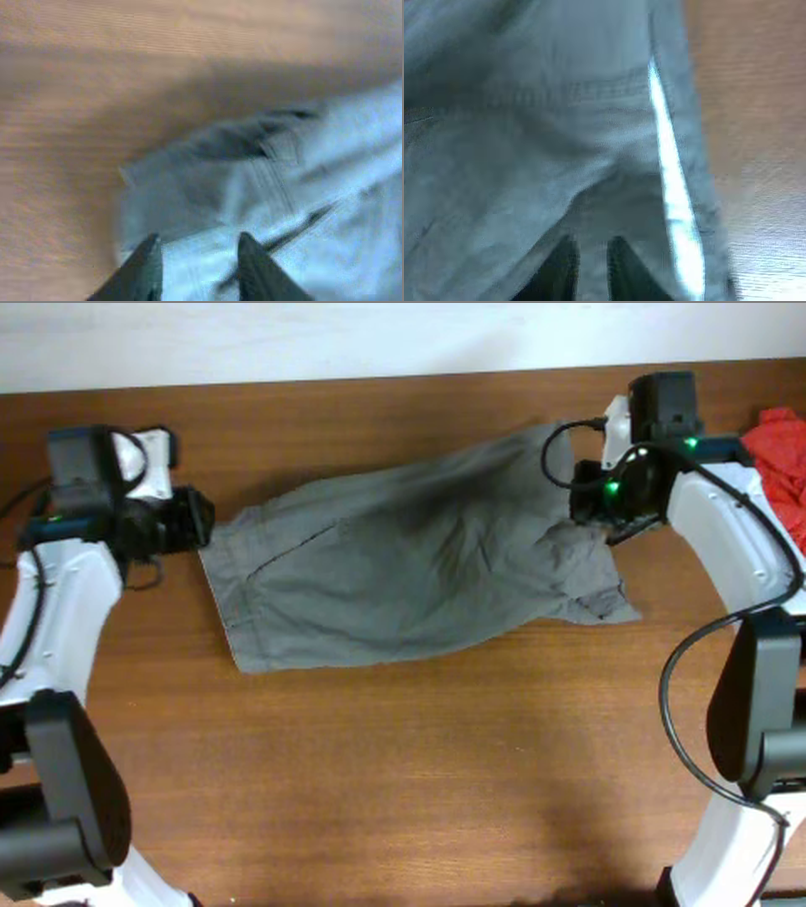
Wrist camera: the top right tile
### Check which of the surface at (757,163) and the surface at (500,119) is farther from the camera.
the surface at (500,119)

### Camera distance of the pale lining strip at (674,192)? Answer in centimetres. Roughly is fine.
18 cm

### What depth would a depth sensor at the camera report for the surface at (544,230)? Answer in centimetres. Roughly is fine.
20 cm

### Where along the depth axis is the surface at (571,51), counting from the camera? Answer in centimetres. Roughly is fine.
18 cm

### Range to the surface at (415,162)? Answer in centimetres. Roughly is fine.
22 cm

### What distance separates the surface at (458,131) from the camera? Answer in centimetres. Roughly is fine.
21 cm

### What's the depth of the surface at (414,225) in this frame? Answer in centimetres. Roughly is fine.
22 cm

